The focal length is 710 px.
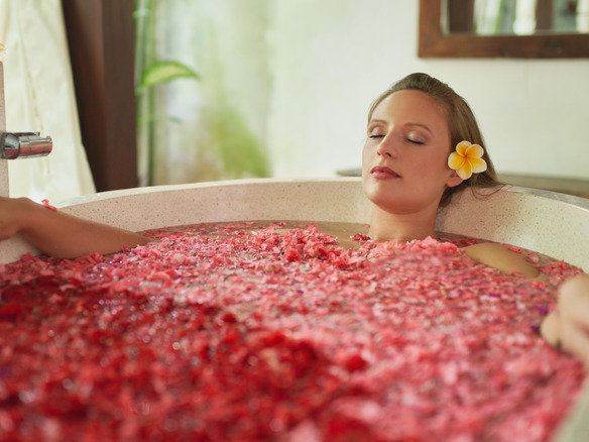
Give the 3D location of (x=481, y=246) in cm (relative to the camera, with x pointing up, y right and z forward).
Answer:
(-6, 41, 158)

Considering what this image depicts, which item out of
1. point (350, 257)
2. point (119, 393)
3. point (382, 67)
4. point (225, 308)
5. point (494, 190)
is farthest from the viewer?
point (382, 67)

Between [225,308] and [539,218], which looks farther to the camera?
[539,218]

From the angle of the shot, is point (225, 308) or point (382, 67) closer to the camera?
point (225, 308)

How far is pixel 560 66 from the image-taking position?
2.74 metres

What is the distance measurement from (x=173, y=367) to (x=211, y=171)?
295 centimetres

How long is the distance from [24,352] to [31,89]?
2042 mm

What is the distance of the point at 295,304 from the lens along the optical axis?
1.18 metres

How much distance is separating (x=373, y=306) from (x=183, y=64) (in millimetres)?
2746

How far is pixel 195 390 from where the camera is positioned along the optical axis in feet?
2.79

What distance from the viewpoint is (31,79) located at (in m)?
2.74

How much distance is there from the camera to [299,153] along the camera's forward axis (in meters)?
3.56

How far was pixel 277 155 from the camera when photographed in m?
3.67

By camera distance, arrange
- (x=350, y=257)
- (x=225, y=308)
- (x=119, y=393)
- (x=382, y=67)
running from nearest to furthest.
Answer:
(x=119, y=393), (x=225, y=308), (x=350, y=257), (x=382, y=67)

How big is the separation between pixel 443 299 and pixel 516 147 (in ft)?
5.98

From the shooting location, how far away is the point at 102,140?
290 cm

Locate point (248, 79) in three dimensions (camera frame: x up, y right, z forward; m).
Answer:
(0.73, -0.24, 3.68)

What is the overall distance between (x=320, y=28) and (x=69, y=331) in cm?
259

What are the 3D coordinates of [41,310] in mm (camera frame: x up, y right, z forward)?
(-141, -399, 1107)

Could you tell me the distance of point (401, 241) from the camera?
5.48ft

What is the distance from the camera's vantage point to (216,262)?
1417mm

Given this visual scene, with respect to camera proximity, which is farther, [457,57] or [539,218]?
[457,57]

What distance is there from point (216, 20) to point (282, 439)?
321 centimetres
